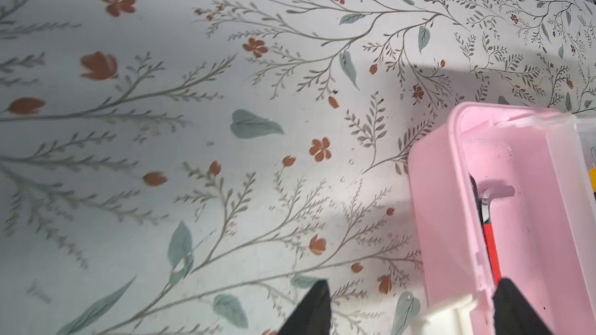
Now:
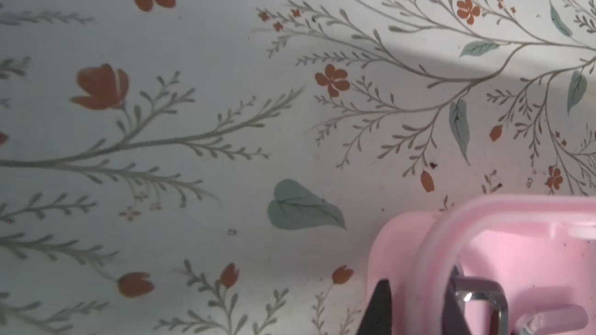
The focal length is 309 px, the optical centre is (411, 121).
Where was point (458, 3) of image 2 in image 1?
out of view
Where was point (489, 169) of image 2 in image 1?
[373, 91]
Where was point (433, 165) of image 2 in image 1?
[335, 92]
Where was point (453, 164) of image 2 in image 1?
[348, 90]
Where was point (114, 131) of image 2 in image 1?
[115, 92]
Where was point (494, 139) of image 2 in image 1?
[373, 73]
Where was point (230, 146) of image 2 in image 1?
[196, 93]
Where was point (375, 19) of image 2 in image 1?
[276, 7]
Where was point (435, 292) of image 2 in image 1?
moved
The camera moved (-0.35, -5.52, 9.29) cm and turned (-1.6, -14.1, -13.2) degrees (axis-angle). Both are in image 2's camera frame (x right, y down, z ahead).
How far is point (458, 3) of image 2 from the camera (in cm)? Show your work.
In image 1: out of view, so can't triangulate
Depth ≈ 17.9 cm
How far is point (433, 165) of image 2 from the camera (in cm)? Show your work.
In image 1: (335, 92)
Lens distortion: small
With the camera's turn undone = (335, 92) rotated by (1.6, 14.1, 13.2) degrees = (421, 77)
Parallax in y = 77 - 165 = -88 px
Pixels from centre = 77 - 121 = -44 px
Depth = (focal length * move down - pixels from centre * move ahead) / parallax = (309 * (-5.52) - (-44) * 9.29) / (-88) = (-1705.68 - (-408.76)) / (-88) = -1296.92 / (-88) = 14.7 cm
